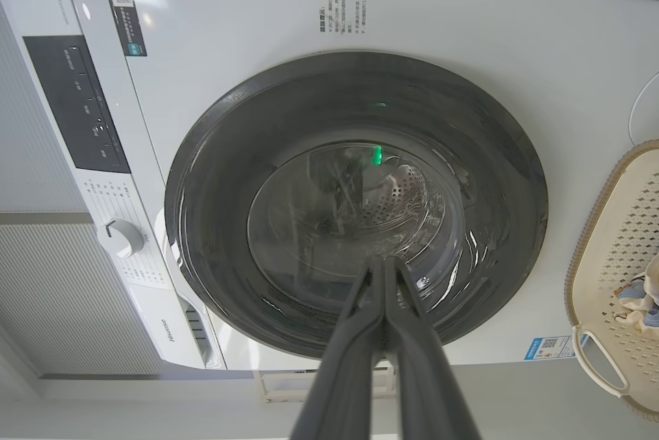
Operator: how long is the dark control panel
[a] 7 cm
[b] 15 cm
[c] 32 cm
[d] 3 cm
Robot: [b] 15 cm
